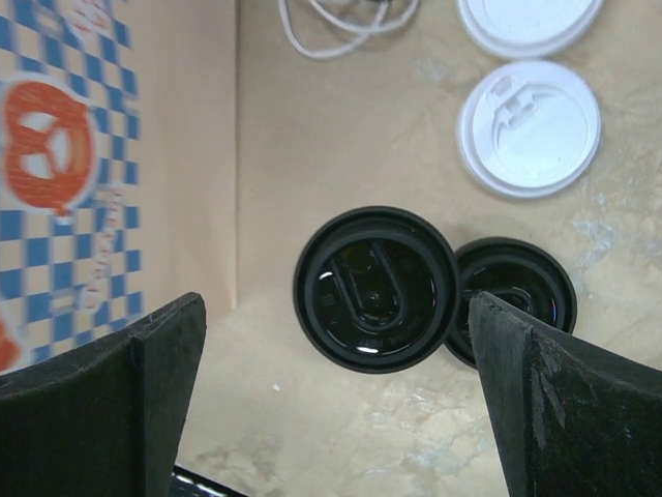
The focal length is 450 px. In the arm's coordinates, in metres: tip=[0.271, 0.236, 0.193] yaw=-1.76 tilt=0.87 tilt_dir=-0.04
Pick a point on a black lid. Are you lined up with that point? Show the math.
Black lid: at (377, 300)
Where the gripper would land, going straight down: (365, 280)
Offset right in the image ~ 0.006 m
Offset up in the image ~ -0.010 m
Image right, in the arm's axes = (cos(yaw), sin(yaw)) = (cos(-1.76), sin(-1.76)) = (-0.188, -0.982)
Image up, in the arm's axes = (-sin(yaw), cos(yaw)) = (0.982, -0.188)
Move = offset right * image right + offset up * image up = 0.006 * (-0.188, -0.982) + (-0.010) * (0.982, -0.188) = (-0.011, -0.004) m
Goal = tip + move = (0.271, 0.236) + (-0.011, -0.004) = (0.260, 0.232) m
Length of the move = sqrt((-0.011)**2 + (-0.004)**2) = 0.012 m
Lined up (within 0.02 m)? 0.012 < 0.02, so yes
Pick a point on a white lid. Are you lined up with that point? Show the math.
White lid: at (529, 121)
Where the gripper would land, going straight down: (365, 280)
Offset right in the image ~ 0.096 m
Offset up in the image ~ 0.096 m
Image right, in the arm's axes = (cos(yaw), sin(yaw)) = (cos(-1.76), sin(-1.76)) = (-0.188, -0.982)
Image up, in the arm's axes = (-sin(yaw), cos(yaw)) = (0.982, -0.188)
Move = offset right * image right + offset up * image up = 0.096 * (-0.188, -0.982) + 0.096 * (0.982, -0.188) = (0.076, -0.112) m
Goal = tip + move = (0.271, 0.236) + (0.076, -0.112) = (0.347, 0.124) m
Length of the move = sqrt(0.076**2 + (-0.112)**2) = 0.135 m
Lined up (within 0.02 m)? 0.135 >= 0.02, so no
